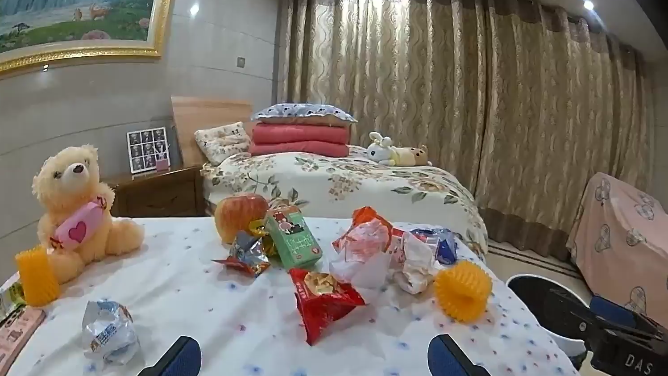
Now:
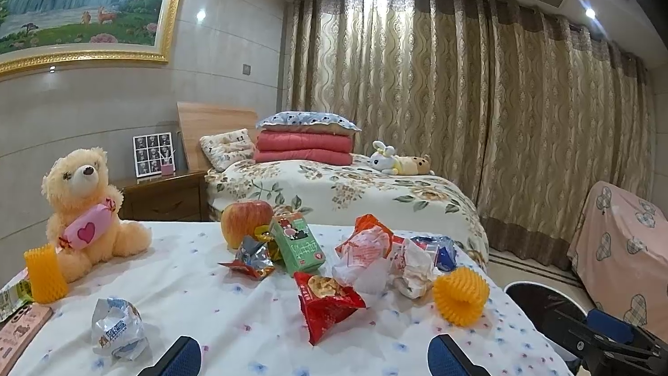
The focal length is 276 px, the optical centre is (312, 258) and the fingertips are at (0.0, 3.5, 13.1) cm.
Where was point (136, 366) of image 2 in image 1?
[128, 370]
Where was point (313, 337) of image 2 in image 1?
[310, 336]
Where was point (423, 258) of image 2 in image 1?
[423, 251]
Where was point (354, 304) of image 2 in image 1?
[352, 302]
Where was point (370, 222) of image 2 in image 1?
[368, 215]
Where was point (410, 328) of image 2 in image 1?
[411, 325]
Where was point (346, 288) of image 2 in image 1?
[344, 285]
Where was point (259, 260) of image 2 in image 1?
[254, 255]
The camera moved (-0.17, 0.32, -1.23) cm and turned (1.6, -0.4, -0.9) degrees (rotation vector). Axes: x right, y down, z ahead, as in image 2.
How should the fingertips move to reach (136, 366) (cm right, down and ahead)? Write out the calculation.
Match in image 1: (128, 370)
Lens distortion: too large to triangulate
Estimated depth ≈ 19.7 cm
Right of the camera ≈ -15.8 cm
Down from the camera ≈ 9.7 cm
From the fingertips = (right, down, depth) − fingertips = (-15.8, 9.7, 19.7) − (0.0, 3.5, 13.1) = (-15.8, 6.2, 6.6) cm
If I closed now, would that point be between the fingertips? no
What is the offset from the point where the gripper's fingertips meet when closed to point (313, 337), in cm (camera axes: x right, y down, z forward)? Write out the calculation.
Match in image 1: (310, 336)
Lens distortion: small
With the camera's turn undone = (310, 336) rotated by (-1.6, 0.4, 0.9) degrees = (311, 344)
Shift in y = 344 − 337 = 7 px, too small to triangulate
Estimated depth ≈ 25.0 cm
Right of the camera = (x − centre x) × depth ÷ focal length = (313 − 312) × 25.0 ÷ 276 = 0.1 cm
Down from the camera = (y − centre y) × depth ÷ focal length = (337 − 258) × 25.0 ÷ 276 = 7.2 cm
From the fingertips = (right, down, depth) − fingertips = (0.1, 7.2, 25.0) − (0.0, 3.5, 13.1) = (0.1, 3.7, 11.9) cm
If I closed now, would that point be between the fingertips? no
